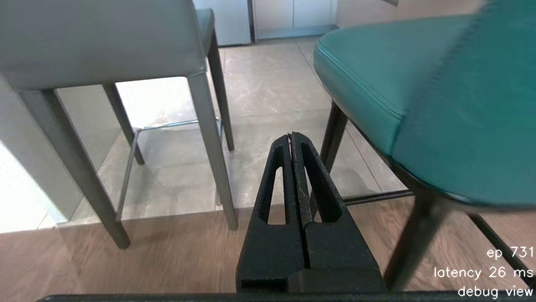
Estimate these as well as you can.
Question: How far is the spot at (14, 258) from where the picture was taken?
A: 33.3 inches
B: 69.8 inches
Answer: A

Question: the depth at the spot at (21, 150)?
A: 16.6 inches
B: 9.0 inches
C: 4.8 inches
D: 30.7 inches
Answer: D

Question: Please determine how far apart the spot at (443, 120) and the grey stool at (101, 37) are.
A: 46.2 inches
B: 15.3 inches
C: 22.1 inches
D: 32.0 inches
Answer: C

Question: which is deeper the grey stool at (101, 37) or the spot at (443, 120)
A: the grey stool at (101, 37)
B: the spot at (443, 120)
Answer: A

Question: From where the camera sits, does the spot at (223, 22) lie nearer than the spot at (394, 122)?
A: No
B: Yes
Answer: A

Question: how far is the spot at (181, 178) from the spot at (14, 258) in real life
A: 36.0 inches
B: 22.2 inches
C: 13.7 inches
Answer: B

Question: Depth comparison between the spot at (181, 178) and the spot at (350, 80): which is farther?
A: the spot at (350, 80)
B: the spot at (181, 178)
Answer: B

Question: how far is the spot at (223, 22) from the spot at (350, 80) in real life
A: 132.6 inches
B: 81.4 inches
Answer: B

